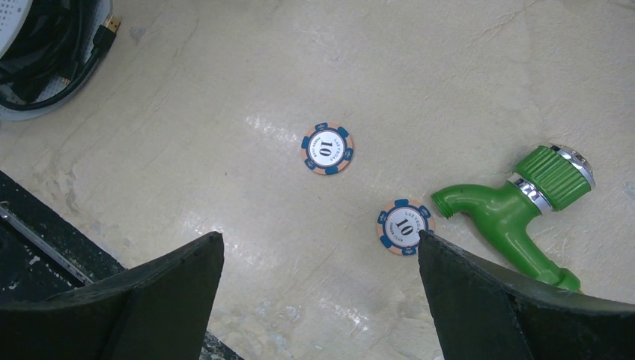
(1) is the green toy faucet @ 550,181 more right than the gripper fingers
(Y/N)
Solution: Y
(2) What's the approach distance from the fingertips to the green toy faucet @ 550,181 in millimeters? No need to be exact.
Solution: 47 mm
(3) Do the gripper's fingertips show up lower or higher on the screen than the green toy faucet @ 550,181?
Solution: lower
